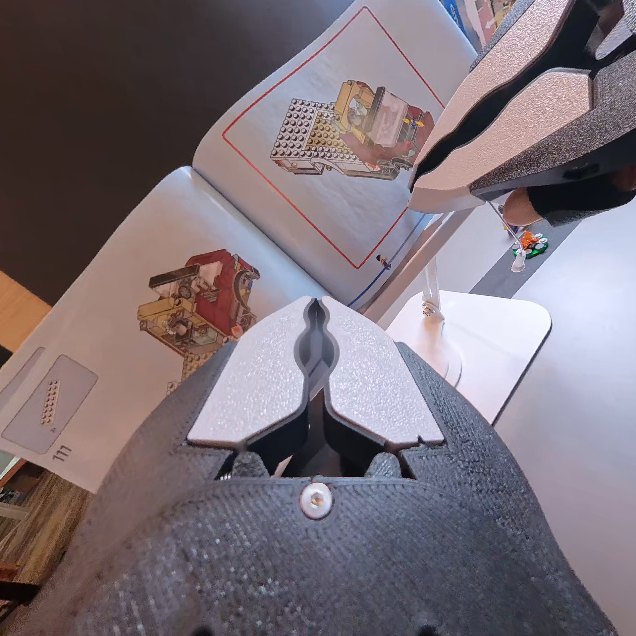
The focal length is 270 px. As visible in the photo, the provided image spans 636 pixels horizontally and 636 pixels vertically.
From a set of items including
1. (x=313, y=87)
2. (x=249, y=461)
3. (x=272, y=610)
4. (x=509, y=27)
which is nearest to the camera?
(x=272, y=610)

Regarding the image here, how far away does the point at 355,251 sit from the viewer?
0.524 feet

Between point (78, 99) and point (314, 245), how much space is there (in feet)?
0.465

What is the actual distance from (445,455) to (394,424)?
0.013 metres

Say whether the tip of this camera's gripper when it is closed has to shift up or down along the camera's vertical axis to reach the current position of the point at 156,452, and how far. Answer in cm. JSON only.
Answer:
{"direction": "down", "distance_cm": 4.0}

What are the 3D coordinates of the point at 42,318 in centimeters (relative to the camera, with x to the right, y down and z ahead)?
(-15.0, 0.0, 14.5)

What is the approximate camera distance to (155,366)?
0.469 feet

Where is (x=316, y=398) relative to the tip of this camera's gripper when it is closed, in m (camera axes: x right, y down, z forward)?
(-0.002, 0.126, 0.245)

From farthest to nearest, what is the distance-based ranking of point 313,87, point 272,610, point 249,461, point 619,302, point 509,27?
1. point 619,302
2. point 313,87
3. point 509,27
4. point 249,461
5. point 272,610

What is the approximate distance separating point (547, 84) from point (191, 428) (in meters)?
0.157

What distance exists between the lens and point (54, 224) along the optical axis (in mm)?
140

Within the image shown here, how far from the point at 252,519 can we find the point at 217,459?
0.057ft

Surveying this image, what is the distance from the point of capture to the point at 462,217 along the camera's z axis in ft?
0.567

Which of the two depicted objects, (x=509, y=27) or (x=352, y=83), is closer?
(x=509, y=27)

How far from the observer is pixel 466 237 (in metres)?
0.396

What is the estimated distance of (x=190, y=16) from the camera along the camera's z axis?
14.6 cm

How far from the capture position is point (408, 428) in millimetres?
67

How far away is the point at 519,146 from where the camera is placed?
0.321 ft

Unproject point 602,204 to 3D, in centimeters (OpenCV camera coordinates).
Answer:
(10.7, -4.3, 10.1)

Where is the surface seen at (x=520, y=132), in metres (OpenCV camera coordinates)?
(0.075, -0.068, 0.098)

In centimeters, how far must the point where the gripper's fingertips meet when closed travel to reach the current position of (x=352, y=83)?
13.7

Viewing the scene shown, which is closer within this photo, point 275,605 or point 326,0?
point 275,605

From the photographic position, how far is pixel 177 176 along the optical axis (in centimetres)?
13.9

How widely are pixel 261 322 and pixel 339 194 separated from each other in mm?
97

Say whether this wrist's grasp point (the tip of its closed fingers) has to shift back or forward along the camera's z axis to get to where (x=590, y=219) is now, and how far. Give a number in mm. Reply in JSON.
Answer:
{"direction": "forward", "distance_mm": 143}

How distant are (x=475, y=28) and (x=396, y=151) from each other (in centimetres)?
33.7
